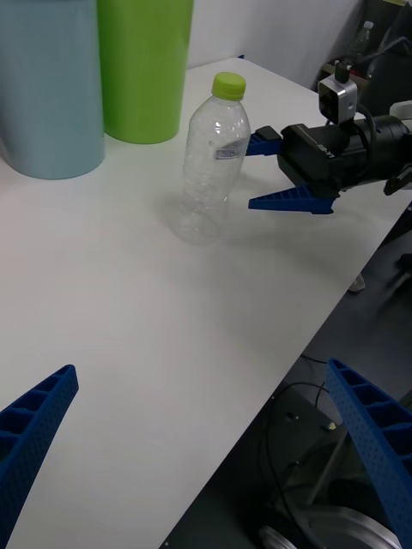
The estimated distance from pixel (x=51, y=530) to the blue bin @ (x=47, y=87) is 45 cm.
Seen from the camera, the blue bin @ (x=47, y=87) lies at a depth of 40 cm.
Looking through the camera, pixel (x=222, y=321) is about 38 cm away.
Of the bottle @ (x=210, y=164) and pixel (x=181, y=69), the shallower in depth is the bottle @ (x=210, y=164).
The camera is separated from pixel (x=32, y=363) by 32 cm.
Pixel (x=272, y=239) is more remote from the camera than pixel (x=100, y=375) by 16 cm.
Looking through the camera, pixel (x=159, y=203) is about 50 cm away.
